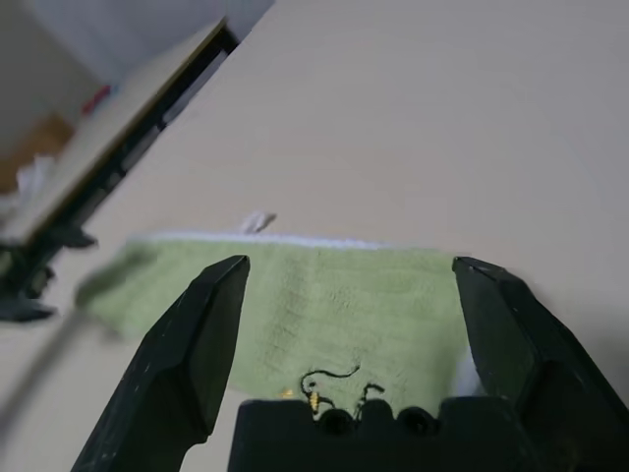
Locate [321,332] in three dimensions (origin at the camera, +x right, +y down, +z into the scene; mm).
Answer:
(7, 58, 233)

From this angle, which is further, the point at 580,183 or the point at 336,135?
the point at 336,135

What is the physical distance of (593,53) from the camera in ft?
0.870

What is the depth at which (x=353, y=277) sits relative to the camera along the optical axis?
0.248m

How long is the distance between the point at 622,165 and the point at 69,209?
102.6 centimetres

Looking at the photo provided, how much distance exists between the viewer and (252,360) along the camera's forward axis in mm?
251

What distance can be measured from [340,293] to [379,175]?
0.370ft

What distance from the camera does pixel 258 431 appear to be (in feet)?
0.203

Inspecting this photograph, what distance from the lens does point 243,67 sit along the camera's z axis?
2.550ft

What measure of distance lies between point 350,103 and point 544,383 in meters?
0.380

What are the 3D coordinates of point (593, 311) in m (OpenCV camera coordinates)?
(0.124, 0.032, 0.167)

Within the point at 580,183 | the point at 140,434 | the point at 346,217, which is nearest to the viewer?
the point at 140,434

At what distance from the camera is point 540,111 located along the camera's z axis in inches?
10.17

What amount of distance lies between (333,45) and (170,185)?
31.5cm

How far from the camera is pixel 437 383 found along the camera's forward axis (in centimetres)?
17.7

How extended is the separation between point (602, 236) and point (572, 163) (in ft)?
0.181

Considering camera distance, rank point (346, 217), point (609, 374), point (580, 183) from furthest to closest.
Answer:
point (346, 217)
point (580, 183)
point (609, 374)

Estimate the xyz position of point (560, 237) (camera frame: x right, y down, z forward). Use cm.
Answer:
(12.8, 0.0, 19.6)

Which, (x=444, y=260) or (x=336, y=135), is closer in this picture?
(x=444, y=260)

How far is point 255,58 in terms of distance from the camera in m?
0.763

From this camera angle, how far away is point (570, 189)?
21.0 centimetres

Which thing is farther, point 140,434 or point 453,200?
point 453,200

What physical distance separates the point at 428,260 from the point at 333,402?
9.7 centimetres
